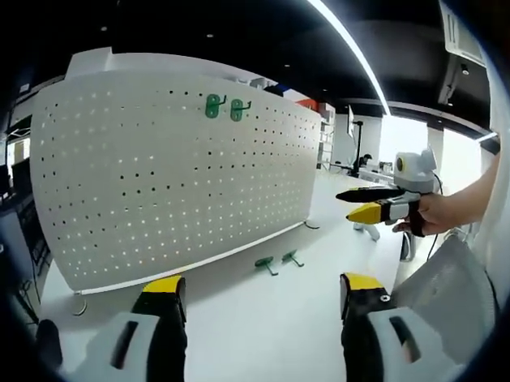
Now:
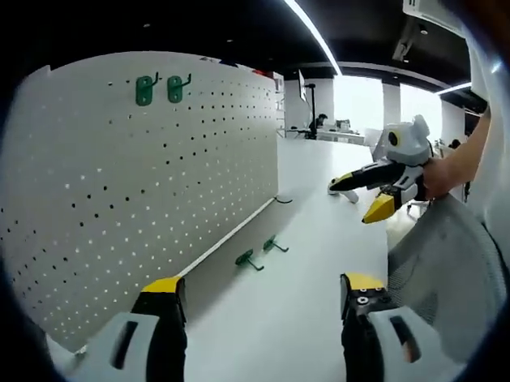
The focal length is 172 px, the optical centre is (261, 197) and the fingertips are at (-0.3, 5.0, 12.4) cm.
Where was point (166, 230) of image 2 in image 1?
[193, 223]
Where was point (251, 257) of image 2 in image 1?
[270, 263]
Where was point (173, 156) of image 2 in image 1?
[224, 164]
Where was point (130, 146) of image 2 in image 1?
[188, 147]
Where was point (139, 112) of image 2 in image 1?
[205, 122]
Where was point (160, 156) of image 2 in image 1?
[213, 160]
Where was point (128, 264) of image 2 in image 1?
[152, 239]
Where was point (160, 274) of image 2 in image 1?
[177, 258]
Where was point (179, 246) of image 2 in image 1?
[201, 239]
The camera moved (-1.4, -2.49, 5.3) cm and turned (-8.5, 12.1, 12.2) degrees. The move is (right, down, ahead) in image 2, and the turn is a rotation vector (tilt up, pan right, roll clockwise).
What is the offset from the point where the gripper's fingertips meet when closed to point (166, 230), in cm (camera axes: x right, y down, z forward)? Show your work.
Same point in image 1: (193, 223)
Lens distortion: too large to triangulate
Estimated depth ≈ 24.2 cm
Right of the camera ≈ -15.2 cm
Down from the camera ≈ 5.2 cm
Offset = (right, down, depth) − fingertips = (-15.2, 5.2, 24.2) − (-0.3, 5.0, 12.4) = (-14.9, 0.2, 11.8) cm
Between the fingers? no
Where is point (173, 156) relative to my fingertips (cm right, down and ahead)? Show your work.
Same point in image 1: (224, 164)
Lens distortion: too large to triangulate
Estimated depth ≈ 22.9 cm
Right of the camera ≈ -13.3 cm
Down from the camera ≈ -6.2 cm
Offset = (right, down, depth) − fingertips = (-13.3, -6.2, 22.9) − (-0.3, 5.0, 12.4) = (-13.0, -11.2, 10.5) cm
Between the fingers? no
